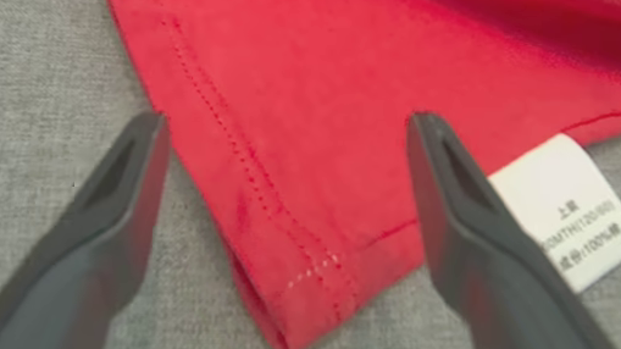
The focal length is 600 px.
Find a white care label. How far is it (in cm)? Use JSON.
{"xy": [554, 189], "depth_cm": 13.3}
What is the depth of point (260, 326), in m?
0.12
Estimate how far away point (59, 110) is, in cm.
14.2
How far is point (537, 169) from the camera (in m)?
0.14
